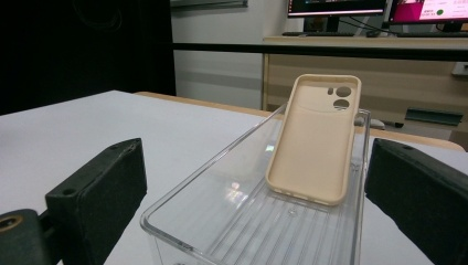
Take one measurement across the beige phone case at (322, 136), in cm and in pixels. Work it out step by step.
True size ≈ 7.9 cm
Opposite edges: (281, 126), (352, 144)
Apparent size = √((352 − 281)² + (144 − 126)²) = 73 px
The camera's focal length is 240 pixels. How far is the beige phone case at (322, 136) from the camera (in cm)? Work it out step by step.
Depth = focal length × true size / apparent size = 240 × 7.9 / 73 = 26.0 cm
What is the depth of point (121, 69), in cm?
150.4
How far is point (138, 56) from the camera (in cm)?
153.7
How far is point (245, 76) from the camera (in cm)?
159.5
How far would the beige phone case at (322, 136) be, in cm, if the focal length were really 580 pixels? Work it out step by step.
Depth = focal length × true size / apparent size = 580 × 7.9 / 73 = 62.8 cm
